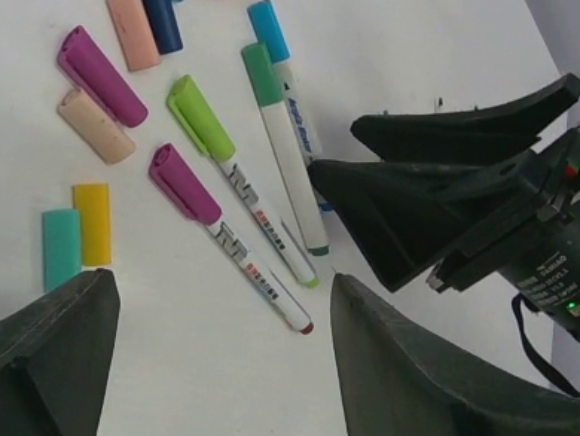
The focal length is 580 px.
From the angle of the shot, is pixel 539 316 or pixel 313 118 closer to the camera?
pixel 313 118

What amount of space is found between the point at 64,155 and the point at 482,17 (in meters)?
0.50

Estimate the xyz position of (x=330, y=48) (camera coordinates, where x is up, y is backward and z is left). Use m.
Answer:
(0.102, -0.355, -0.024)

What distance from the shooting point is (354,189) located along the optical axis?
0.31 meters

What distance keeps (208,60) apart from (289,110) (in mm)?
59

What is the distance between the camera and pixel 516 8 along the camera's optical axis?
0.68 metres

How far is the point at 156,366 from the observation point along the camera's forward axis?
0.793 feet

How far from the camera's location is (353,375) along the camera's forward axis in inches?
4.65

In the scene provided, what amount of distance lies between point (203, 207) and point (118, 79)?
2.62 inches

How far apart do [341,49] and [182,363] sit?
21.7cm

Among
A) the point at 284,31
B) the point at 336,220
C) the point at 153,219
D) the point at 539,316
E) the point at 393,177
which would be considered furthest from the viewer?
the point at 539,316

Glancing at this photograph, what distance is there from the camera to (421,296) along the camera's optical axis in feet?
1.52

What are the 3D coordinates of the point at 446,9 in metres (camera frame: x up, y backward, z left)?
(0.178, -0.507, -0.133)

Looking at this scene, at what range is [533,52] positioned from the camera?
2.414 feet

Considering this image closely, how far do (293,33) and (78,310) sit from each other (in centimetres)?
24.6

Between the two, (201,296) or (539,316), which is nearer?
(201,296)

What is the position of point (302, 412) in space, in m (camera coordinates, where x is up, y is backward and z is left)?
(-0.111, -0.332, -0.007)

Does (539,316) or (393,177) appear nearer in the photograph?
(393,177)

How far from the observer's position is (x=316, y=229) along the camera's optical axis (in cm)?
32.6

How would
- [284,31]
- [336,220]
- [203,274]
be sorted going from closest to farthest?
1. [203,274]
2. [284,31]
3. [336,220]

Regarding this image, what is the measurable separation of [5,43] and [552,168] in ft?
0.71

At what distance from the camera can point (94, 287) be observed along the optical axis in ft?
0.41

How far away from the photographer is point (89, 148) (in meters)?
0.21
